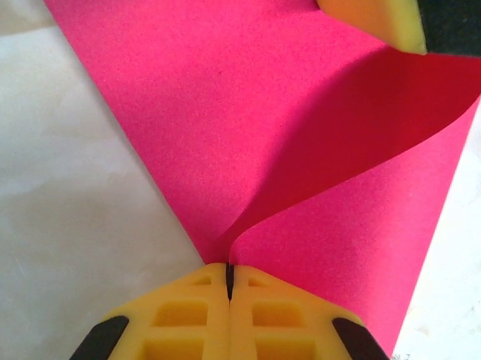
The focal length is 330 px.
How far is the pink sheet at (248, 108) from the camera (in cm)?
9.4
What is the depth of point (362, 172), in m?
0.097
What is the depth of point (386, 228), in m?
0.100
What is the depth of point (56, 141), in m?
0.080
